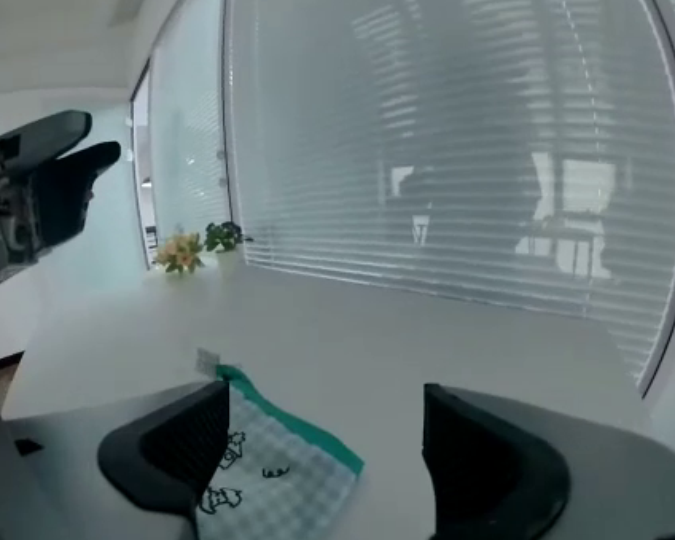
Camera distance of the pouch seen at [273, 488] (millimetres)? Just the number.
119

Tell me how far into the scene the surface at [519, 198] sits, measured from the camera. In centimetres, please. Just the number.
32.1

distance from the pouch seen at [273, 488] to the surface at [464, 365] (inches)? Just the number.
8.9

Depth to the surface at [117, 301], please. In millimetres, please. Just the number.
471

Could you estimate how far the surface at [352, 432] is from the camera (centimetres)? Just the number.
18.0

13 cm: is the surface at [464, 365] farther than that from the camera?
Yes

